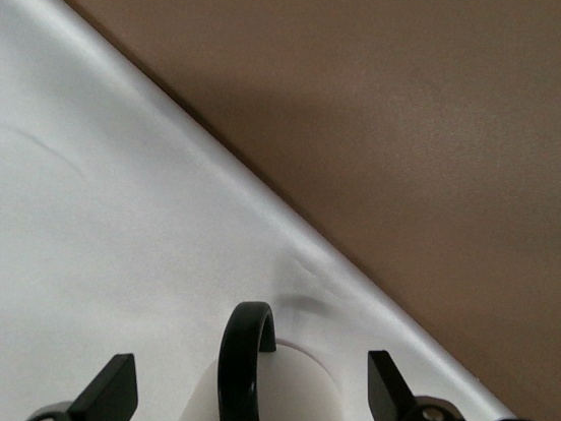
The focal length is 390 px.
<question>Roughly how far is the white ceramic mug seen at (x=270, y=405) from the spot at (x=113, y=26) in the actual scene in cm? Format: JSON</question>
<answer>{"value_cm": 20.3}</answer>
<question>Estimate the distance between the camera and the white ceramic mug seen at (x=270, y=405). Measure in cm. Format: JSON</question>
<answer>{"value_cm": 17.0}</answer>
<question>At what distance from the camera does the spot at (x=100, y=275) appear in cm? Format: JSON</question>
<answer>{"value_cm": 23.1}</answer>
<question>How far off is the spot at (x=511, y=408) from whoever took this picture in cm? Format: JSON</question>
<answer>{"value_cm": 22.4}</answer>
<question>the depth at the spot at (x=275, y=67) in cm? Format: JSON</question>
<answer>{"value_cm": 20.2}</answer>
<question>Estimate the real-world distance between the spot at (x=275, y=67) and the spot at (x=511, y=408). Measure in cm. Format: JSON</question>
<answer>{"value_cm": 23.2}</answer>
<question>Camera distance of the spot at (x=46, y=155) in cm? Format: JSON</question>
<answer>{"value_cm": 21.9}</answer>
